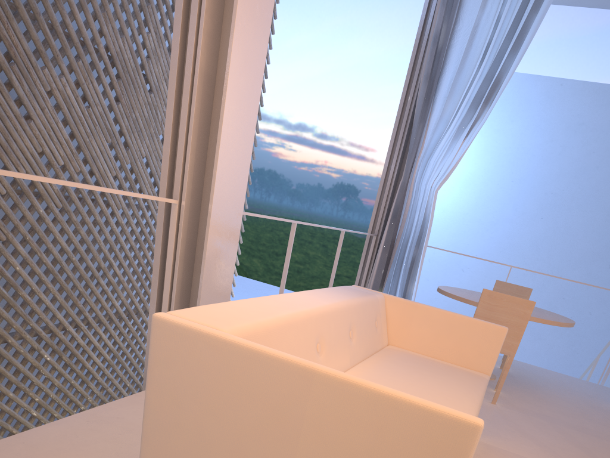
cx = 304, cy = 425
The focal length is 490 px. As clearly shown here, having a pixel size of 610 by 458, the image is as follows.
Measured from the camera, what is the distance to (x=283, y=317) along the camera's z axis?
89cm

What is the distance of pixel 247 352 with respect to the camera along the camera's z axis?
2.24 feet

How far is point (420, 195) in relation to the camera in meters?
2.71

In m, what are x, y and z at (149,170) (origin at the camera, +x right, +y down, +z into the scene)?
(-1.58, -2.58, 4.96)

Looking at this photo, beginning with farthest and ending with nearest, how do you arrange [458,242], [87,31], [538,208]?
[458,242]
[538,208]
[87,31]

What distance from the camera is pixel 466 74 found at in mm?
2437

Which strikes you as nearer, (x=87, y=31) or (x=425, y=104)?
(x=425, y=104)

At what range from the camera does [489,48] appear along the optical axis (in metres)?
2.42

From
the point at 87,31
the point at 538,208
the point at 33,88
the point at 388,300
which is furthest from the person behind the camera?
the point at 538,208

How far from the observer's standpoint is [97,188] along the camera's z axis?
0.99 m

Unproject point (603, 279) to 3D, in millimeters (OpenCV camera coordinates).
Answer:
(4670, -2289, 7677)

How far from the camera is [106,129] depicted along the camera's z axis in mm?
2878

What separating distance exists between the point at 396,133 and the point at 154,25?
5.52ft

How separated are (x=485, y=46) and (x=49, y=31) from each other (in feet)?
6.94

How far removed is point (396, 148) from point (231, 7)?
1.79 m

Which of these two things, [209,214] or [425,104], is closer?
[209,214]

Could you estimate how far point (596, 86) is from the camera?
7.03 metres

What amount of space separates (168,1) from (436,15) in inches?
71.3

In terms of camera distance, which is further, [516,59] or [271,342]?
[516,59]

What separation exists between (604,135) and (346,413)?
887 centimetres

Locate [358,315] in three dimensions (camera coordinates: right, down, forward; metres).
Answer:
(0.14, -0.29, 1.28)

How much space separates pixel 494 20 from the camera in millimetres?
2368

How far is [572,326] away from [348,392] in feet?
5.99
